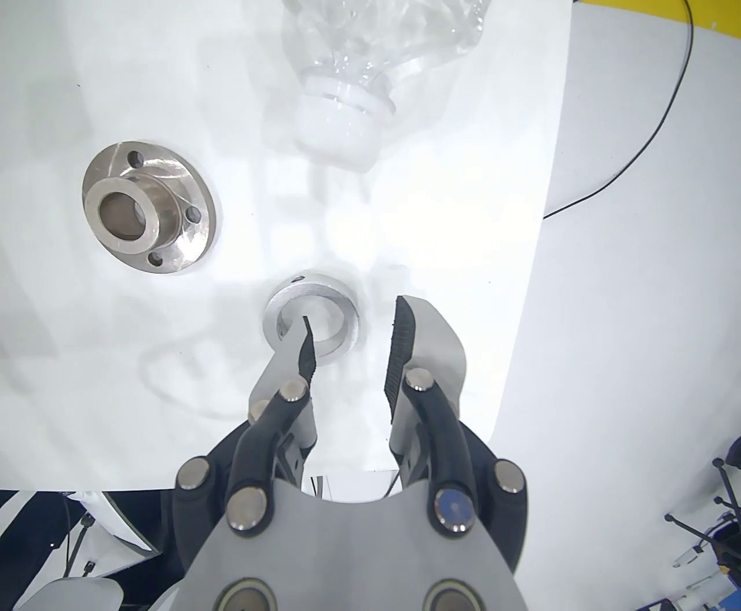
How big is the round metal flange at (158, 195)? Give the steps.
True span ≈ 5.0 cm
Endpoints: (106, 248), (189, 165)
Apparent span = √((189 - 106)² + (248 - 165)²) = 117 px
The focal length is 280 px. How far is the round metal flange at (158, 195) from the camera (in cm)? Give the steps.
Depth = focal length × true span / apparent span = 280 × 5.0 / 117 = 12.0 cm
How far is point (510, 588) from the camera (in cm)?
5.4
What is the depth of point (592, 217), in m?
0.722
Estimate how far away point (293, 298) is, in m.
0.144
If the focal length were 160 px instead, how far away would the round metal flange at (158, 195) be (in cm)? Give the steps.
Depth = focal length × true span / apparent span = 160 × 5.0 / 117 = 6.8 cm
